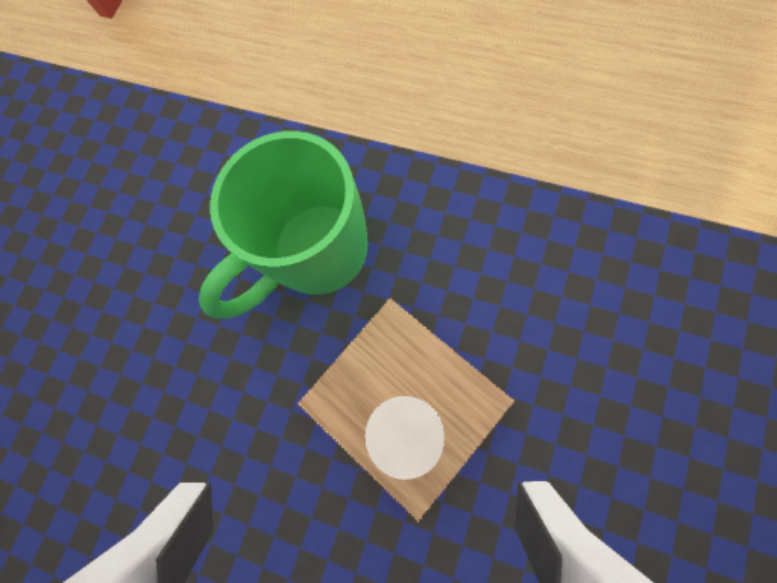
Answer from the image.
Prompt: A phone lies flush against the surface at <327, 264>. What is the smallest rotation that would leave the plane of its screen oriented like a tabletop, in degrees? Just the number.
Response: 88

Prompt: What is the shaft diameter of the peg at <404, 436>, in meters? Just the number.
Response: 0.036

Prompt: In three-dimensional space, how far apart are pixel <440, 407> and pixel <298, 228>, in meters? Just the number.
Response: 0.145

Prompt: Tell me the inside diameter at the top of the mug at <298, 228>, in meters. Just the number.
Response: 0.065

